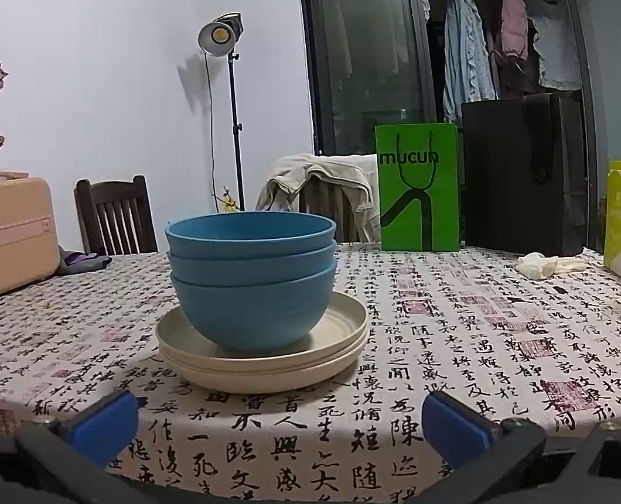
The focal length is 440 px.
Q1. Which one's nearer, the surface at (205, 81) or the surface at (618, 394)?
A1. The surface at (618, 394) is closest.

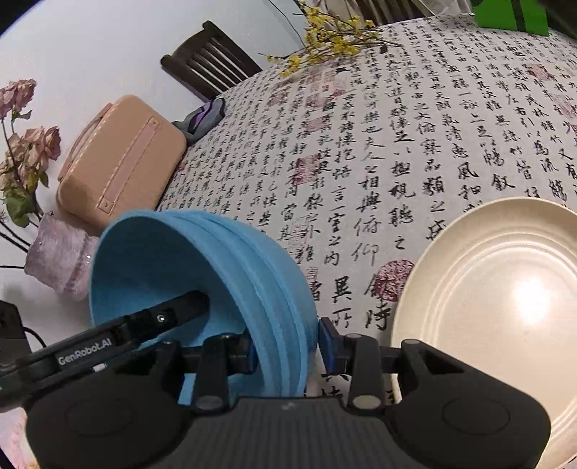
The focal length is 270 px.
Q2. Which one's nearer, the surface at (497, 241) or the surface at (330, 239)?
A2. The surface at (497, 241) is closest.

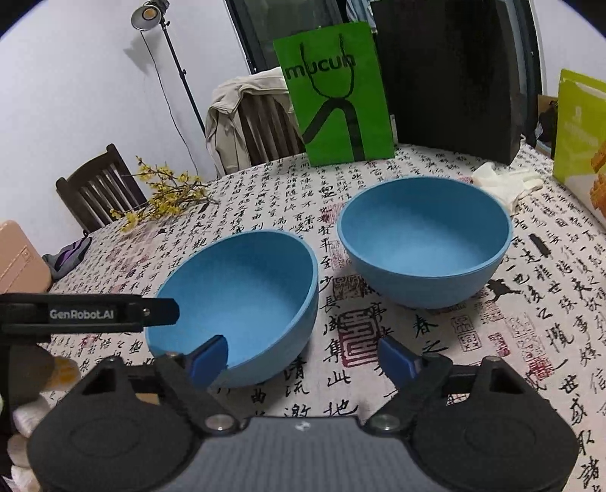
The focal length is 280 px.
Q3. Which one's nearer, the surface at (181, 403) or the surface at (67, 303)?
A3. The surface at (181, 403) is closest.

